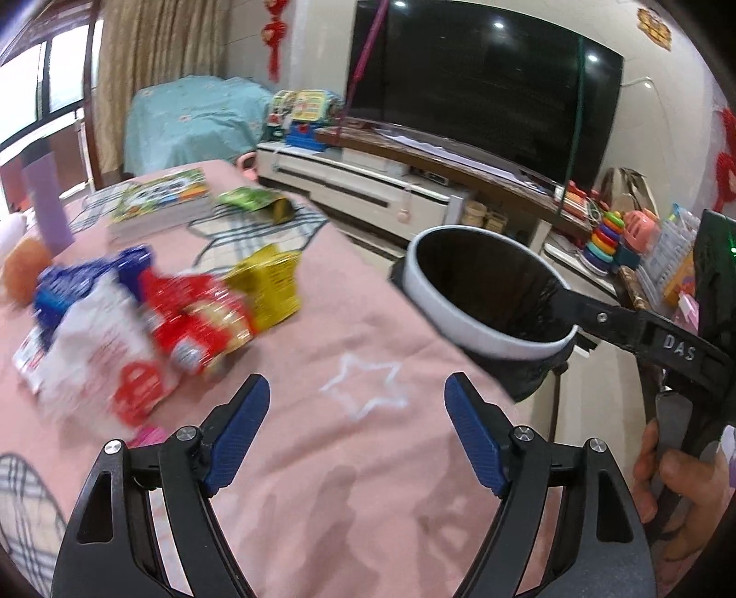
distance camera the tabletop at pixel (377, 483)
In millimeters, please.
I'd say 140 millimeters.
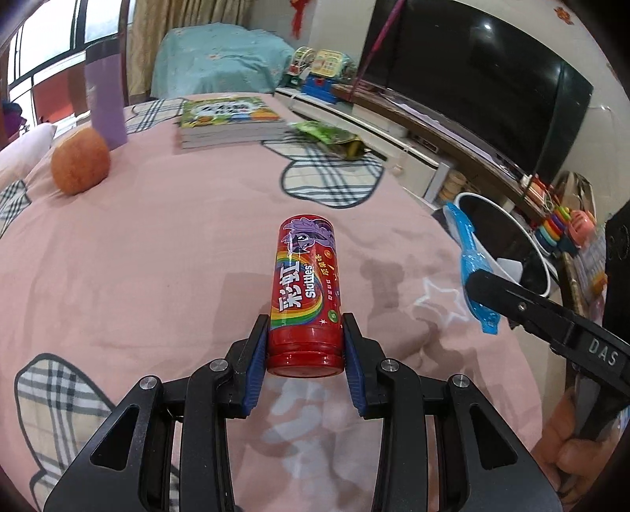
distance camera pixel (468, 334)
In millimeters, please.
I'd say 175 millimeters.
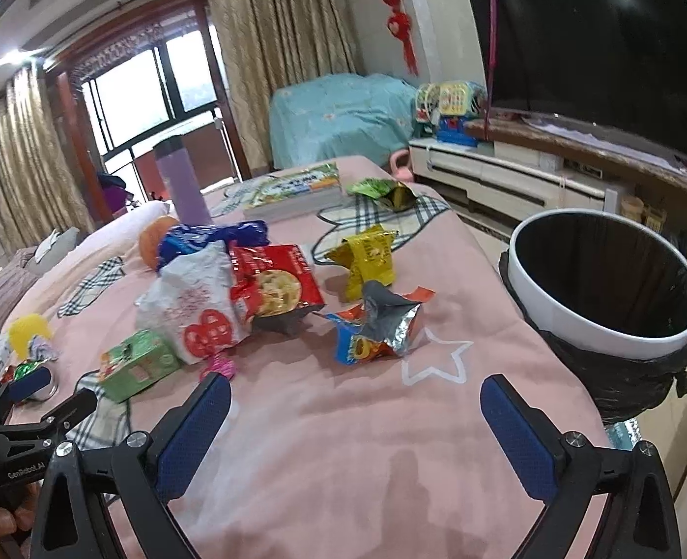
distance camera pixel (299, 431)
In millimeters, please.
I'd say 168 millimeters.
